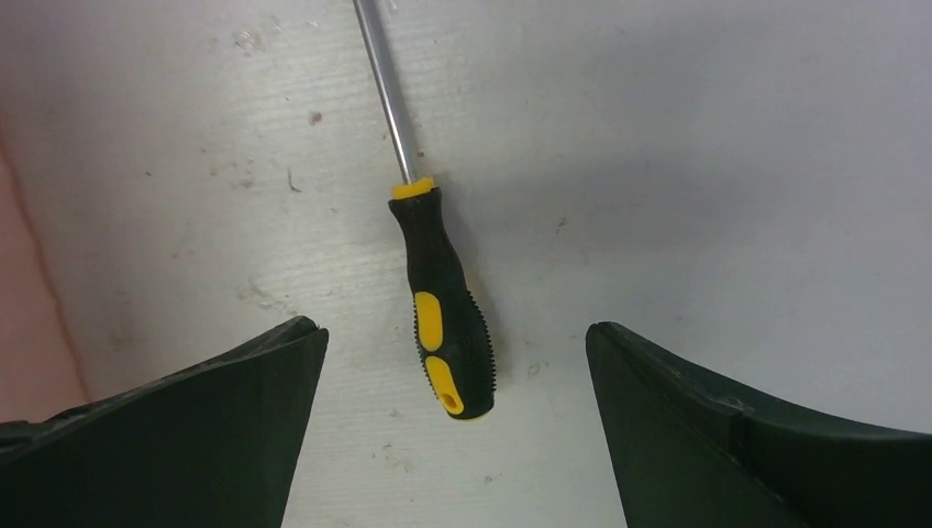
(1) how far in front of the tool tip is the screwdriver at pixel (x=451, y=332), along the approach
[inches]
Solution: 0.6
